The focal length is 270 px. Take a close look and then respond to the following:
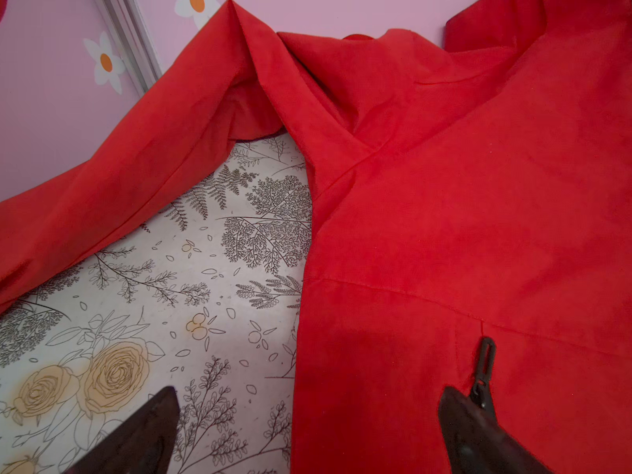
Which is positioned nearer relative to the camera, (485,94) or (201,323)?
(201,323)

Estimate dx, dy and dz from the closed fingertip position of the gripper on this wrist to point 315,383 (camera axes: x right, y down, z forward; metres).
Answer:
(0.000, 0.019, 0.042)

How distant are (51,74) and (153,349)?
11.77 inches

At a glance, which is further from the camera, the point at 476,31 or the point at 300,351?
the point at 476,31

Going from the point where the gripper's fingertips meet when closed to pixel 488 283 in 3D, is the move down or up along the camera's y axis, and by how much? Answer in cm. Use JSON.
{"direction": "up", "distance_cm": 2.4}

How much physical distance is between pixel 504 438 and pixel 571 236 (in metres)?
0.176

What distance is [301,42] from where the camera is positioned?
0.675ft

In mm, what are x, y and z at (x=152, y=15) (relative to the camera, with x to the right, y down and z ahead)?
(-183, -232, 301)

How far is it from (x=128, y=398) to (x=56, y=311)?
0.087 meters

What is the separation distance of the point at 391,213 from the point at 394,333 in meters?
0.072

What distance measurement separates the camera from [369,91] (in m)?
0.199

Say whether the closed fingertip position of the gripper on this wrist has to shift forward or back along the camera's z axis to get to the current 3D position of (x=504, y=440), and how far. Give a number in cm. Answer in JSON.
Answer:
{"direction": "back", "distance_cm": 2.8}

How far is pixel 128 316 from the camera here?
0.178 metres

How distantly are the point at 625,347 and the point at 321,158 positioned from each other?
21.2 cm

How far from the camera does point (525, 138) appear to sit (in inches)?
7.91

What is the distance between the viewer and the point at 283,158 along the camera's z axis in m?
0.274

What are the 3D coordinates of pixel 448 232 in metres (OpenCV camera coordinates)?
(0.087, -0.003, 0.175)

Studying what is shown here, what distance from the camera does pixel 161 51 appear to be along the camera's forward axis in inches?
12.69

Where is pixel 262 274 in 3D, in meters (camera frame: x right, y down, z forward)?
(-0.039, 0.026, 0.194)

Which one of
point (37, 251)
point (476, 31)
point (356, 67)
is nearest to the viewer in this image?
point (37, 251)

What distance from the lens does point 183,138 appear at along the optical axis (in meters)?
0.197

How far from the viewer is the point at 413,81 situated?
8.60 inches

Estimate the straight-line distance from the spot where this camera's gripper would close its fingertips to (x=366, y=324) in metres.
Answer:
0.064

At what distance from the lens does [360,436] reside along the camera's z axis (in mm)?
127

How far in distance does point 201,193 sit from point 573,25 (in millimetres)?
345

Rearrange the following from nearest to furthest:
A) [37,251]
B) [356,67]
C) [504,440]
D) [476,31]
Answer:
[504,440], [37,251], [356,67], [476,31]

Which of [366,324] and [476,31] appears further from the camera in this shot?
[476,31]
